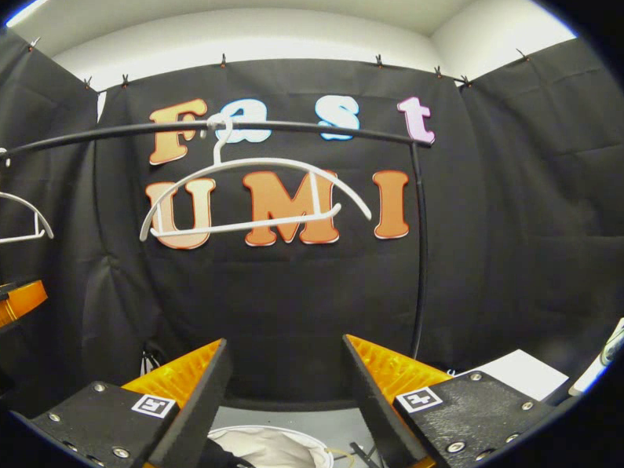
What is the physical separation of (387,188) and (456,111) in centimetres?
77.6

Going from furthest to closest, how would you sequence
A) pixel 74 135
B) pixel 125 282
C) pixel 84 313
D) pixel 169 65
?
pixel 169 65 > pixel 125 282 > pixel 84 313 > pixel 74 135

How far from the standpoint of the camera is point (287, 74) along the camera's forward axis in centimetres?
104.5

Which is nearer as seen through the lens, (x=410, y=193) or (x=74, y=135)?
(x=74, y=135)

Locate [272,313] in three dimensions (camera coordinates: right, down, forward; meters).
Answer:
(-0.161, 0.393, 1.025)

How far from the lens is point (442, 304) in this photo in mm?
1144

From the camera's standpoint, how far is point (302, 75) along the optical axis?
3.451ft

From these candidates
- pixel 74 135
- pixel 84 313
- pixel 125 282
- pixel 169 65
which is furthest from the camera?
pixel 169 65

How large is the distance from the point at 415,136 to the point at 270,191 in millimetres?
804

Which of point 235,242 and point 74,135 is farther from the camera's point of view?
point 235,242

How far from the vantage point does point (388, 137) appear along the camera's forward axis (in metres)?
0.494

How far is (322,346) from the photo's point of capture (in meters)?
1.055

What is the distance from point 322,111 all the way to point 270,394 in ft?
5.418

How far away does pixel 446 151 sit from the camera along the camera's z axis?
3.714ft

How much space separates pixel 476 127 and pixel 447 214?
0.672 metres

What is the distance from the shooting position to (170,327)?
3.332ft

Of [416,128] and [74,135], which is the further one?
[416,128]

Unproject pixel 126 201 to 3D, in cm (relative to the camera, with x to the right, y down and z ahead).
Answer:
(-88.0, -17.0, 95.1)

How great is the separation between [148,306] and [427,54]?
3.003m

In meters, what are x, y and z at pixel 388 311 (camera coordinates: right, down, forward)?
(0.364, 0.405, 1.078)

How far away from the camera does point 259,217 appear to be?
104.0cm

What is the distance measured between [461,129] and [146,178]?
1.709 meters

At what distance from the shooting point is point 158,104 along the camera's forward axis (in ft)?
3.135
